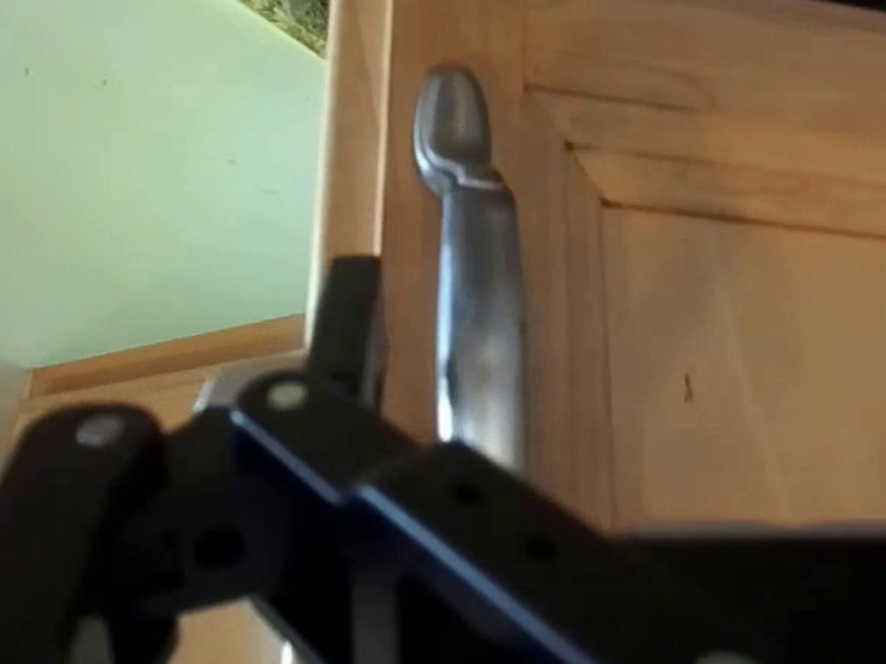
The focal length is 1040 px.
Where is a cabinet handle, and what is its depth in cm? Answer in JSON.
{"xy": [480, 309], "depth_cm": 17.0}
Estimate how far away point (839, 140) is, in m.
0.24
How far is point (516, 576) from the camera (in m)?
0.08
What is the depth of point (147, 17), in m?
0.91
